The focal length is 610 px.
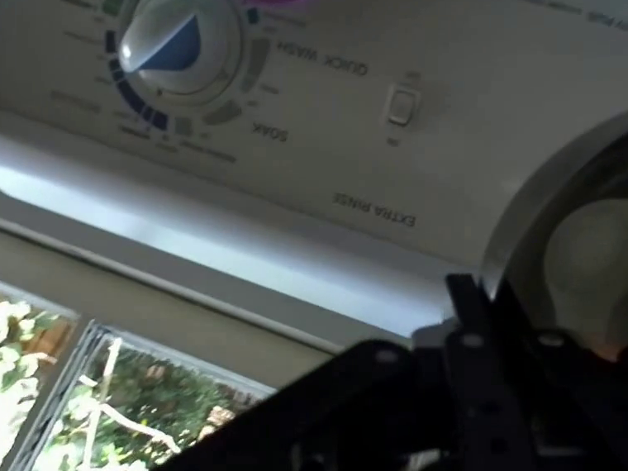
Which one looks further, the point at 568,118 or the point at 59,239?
the point at 59,239

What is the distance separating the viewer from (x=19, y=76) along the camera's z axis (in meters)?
0.364

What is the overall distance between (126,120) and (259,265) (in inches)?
4.33

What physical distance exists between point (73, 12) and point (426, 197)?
0.217 meters

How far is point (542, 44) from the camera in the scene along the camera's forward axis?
0.274 meters

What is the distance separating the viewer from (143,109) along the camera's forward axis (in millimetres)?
343

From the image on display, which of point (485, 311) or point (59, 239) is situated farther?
point (59, 239)

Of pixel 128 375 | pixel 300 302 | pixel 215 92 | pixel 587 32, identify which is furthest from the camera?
pixel 128 375

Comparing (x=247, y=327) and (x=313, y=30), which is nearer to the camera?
(x=313, y=30)

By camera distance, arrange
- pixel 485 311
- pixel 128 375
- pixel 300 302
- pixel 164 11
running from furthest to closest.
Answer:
pixel 128 375
pixel 300 302
pixel 164 11
pixel 485 311

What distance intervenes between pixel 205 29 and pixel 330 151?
8.7 cm

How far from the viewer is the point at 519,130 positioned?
0.283 m

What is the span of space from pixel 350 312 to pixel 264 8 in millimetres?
169

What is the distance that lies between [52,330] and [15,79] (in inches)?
13.44

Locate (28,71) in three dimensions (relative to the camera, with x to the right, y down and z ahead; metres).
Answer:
(-0.161, -0.093, 0.361)

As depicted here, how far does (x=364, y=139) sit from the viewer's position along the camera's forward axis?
1.008ft

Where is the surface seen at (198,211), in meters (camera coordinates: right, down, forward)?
(-0.061, -0.013, 0.332)

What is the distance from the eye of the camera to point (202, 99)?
331mm

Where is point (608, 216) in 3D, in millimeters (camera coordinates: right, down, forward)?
(89, -6, 177)

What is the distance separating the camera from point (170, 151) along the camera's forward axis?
345 millimetres

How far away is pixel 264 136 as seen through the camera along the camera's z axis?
1.062 ft

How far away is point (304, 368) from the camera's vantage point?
22.08 inches

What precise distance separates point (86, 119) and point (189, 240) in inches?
3.56
